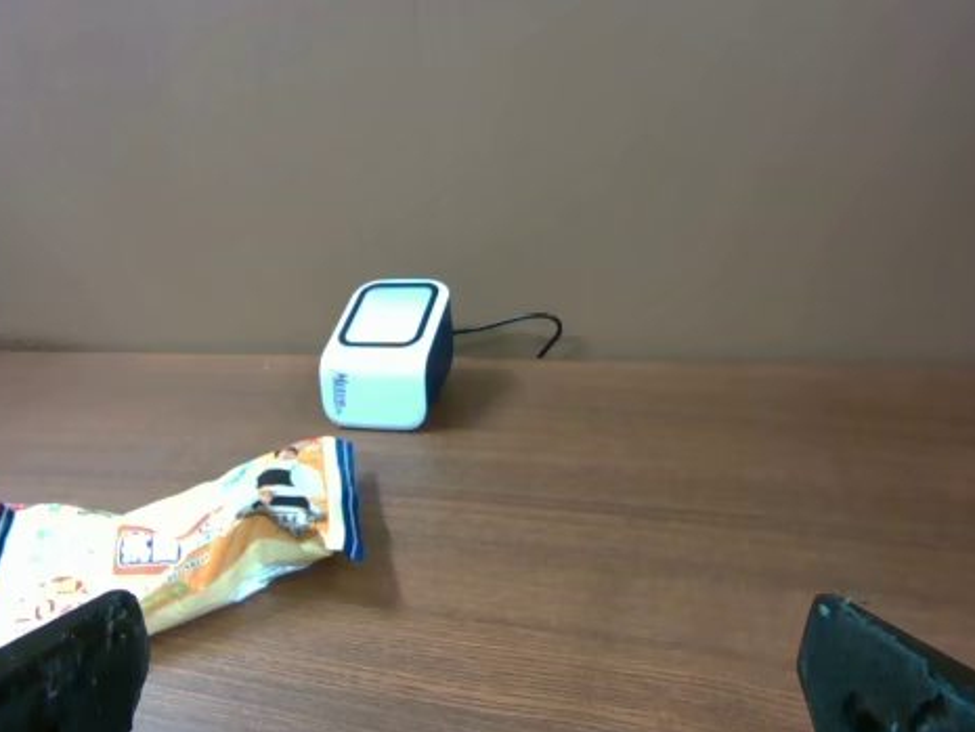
Question: Measured only along the gripper's pointing direction, how far away from the fingertips is the packet at pixel x=198, y=548?
Answer: 21.4cm along the approach axis.

Question: What's the sideways correction so the jaws line up with the packet at pixel x=198, y=548?
Answer: Around 14.6cm left.

